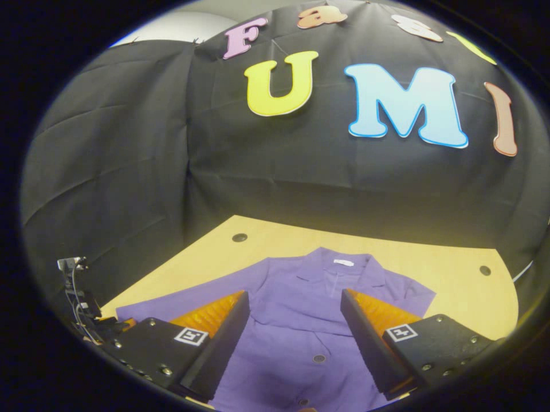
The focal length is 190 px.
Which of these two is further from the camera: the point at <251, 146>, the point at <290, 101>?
The point at <251, 146>.

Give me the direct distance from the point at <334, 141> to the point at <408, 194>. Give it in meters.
About 0.283 m.

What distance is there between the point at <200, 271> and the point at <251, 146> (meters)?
About 0.520 m.

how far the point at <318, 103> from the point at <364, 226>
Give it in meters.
About 0.474 m.

